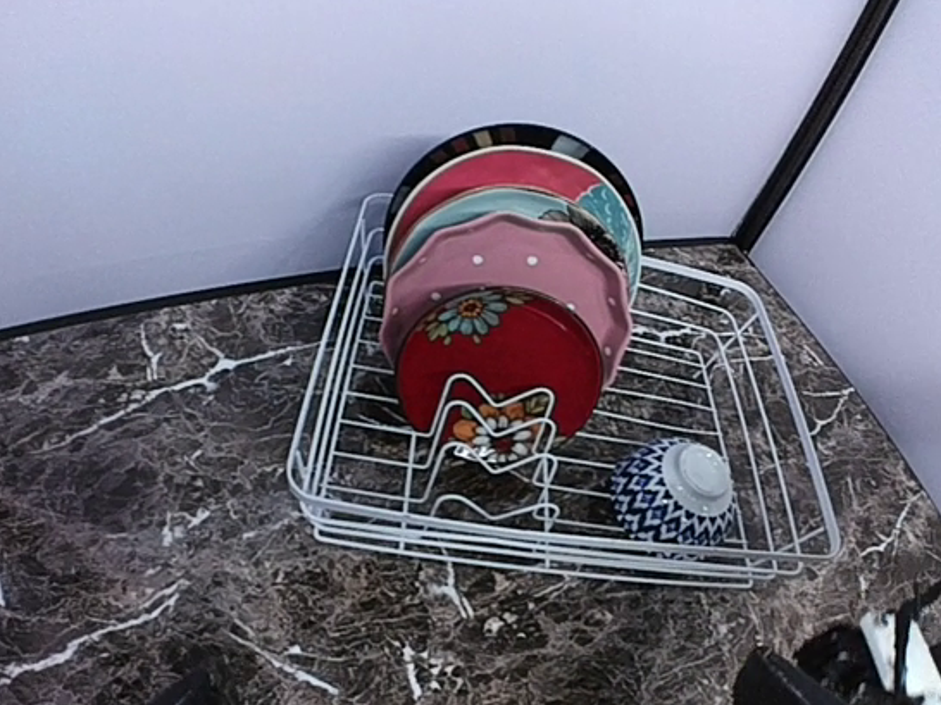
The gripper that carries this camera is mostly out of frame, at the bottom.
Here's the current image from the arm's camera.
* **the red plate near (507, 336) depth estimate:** 0.437 m
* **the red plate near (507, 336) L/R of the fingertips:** Right
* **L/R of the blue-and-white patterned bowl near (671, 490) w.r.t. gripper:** Right
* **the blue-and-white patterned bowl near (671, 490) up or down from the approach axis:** Down
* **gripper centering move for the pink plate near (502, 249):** Right 0.016 m and up 0.002 m
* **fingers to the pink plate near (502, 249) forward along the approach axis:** 0.372 m
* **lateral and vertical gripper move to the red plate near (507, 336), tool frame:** Right 0.020 m and down 0.060 m
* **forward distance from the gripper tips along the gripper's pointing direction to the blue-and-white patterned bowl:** 0.301 m
